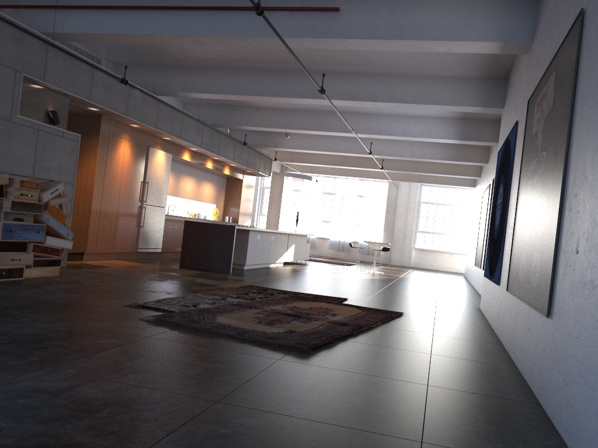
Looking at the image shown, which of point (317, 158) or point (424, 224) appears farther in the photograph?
point (424, 224)

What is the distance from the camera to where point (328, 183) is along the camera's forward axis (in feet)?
79.7

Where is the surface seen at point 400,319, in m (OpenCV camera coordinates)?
(1.03, 1.09, 6.63)

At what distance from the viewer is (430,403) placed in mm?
3209

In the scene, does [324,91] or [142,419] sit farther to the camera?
[324,91]

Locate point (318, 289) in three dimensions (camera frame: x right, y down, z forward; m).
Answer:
(-0.04, 0.97, 9.29)

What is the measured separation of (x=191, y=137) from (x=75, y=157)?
3.83 metres

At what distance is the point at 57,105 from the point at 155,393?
6631mm

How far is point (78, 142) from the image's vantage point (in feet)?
27.3

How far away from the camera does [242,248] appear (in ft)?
38.2

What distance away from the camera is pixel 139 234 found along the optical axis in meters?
11.1

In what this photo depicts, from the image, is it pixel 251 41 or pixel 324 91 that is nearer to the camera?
pixel 251 41

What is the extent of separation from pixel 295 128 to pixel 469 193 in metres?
12.6

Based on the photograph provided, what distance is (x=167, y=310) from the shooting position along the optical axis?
5.35m

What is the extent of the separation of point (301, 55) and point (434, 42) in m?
3.07

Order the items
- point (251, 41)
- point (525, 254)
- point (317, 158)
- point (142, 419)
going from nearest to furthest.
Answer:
point (142, 419), point (525, 254), point (251, 41), point (317, 158)

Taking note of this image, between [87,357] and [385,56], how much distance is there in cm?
675

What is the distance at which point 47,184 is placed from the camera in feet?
22.7

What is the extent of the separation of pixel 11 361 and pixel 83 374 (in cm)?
48

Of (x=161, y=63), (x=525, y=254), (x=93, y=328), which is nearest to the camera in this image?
(x=93, y=328)

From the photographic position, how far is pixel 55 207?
706 centimetres

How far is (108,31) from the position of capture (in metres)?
7.32

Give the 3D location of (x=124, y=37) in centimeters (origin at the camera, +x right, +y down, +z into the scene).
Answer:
(-281, -283, 741)
